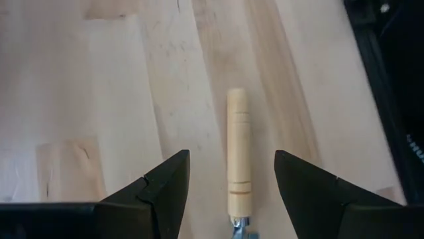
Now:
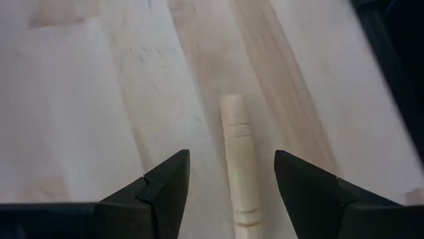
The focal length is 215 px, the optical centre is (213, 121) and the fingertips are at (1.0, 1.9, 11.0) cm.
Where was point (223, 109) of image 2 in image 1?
[229, 100]
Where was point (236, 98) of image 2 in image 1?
[241, 91]
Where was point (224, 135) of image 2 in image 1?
[228, 120]
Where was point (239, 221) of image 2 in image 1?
[231, 189]
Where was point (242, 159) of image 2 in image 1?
[240, 139]
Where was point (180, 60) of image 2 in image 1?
[199, 57]
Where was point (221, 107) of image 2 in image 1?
[228, 98]
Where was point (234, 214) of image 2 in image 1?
[229, 184]
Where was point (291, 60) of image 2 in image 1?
[290, 64]
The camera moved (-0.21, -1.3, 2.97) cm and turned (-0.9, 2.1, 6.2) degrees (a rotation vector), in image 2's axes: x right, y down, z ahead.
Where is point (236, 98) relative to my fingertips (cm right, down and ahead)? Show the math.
Same point in image 1: (241, 91)
Lens distortion: small
Corrected for the turn = (241, 91) rotated by (0.9, -2.1, -6.2) degrees = (230, 85)
Parallax in y = 85 - 98 = -13 px
Pixels from centre = 85 - 121 = -36 px
Depth = (focal length · move down - pixels from centre · move ahead) / parallax = (215 · (-1.3) - (-36) · 2.97) / (-13) = (-279.5 - (-106.92)) / (-13) = -172.58 / (-13) = 13.3 cm
Right of the camera = (x - centre x) · depth / focal length = (236 - 213) · 13.3 / 215 = 1.4 cm
Down from the camera = (y - centre y) · depth / focal length = (98 - 121) · 13.3 / 215 = -1.4 cm
From the fingertips = (right, down, depth) - fingertips = (1.4, -1.4, 13.3) - (1.0, 1.9, 11.0) = (0.4, -3.3, 2.3) cm
Would closing now pinch that exact spot? no
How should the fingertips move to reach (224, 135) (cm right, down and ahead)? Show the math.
Same point in image 1: (228, 120)
Lens distortion: small
Corrected for the turn = (228, 120) rotated by (0.9, -2.1, -6.2) degrees = (220, 115)
Parallax in y = 115 - 135 = -20 px
Pixels from centre = 115 - 121 = -6 px
Depth = (focal length · move down - pixels from centre · move ahead) / parallax = (215 · (-1.3) - (-6) · 2.97) / (-20) = (-279.5 - (-17.82)) / (-20) = -261.68 / (-20) = 13.1 cm
Right of the camera = (x - centre x) · depth / focal length = (224 - 213) · 13.1 / 215 = 0.7 cm
Down from the camera = (y - centre y) · depth / focal length = (135 - 121) · 13.1 / 215 = 0.9 cm
From the fingertips = (right, down, depth) - fingertips = (0.7, 0.9, 13.1) - (1.0, 1.9, 11.0) = (-0.3, -1.0, 2.1) cm
Would closing now pinch that exact spot? no
